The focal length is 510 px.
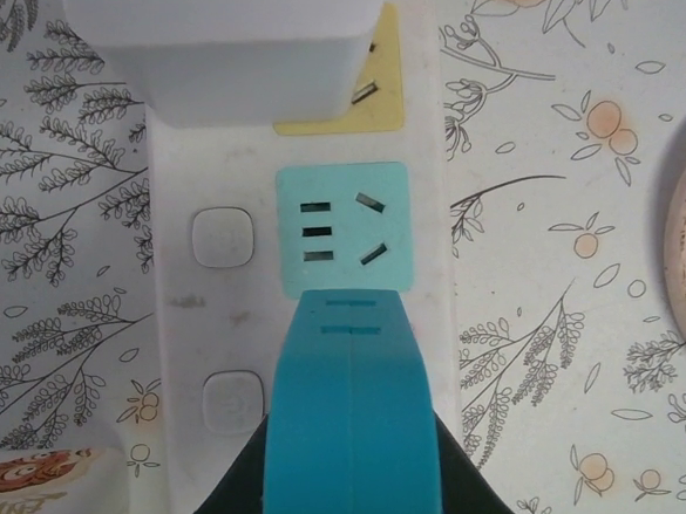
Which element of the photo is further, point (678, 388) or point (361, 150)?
point (678, 388)

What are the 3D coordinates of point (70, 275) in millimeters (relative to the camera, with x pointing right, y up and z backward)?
(-84, -6, -156)

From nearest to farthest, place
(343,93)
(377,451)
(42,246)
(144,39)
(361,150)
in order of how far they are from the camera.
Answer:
(377,451), (144,39), (343,93), (361,150), (42,246)

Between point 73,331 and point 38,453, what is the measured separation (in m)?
0.036

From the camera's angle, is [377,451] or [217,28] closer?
[377,451]

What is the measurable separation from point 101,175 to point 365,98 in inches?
3.38

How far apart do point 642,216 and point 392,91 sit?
0.099 meters

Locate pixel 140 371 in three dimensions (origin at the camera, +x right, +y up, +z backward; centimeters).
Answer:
(-6.3, -3.6, -15.8)

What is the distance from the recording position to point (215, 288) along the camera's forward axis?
129mm

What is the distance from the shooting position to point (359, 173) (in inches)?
5.16

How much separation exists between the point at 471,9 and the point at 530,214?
7.0 centimetres

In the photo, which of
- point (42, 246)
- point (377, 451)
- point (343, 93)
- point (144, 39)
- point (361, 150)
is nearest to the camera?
point (377, 451)

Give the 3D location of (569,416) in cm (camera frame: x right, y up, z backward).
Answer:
(7.5, -5.3, -16.8)

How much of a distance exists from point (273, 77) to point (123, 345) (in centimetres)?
10.3

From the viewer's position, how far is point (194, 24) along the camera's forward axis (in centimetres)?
7.8

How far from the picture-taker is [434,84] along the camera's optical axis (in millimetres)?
133

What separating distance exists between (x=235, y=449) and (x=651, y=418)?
0.137 meters

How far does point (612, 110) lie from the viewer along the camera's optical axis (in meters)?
0.167

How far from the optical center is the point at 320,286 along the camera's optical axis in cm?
13.1

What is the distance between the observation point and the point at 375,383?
0.192ft

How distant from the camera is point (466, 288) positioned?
6.49 inches

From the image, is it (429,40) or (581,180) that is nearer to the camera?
(429,40)

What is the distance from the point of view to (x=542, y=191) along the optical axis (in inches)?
6.54
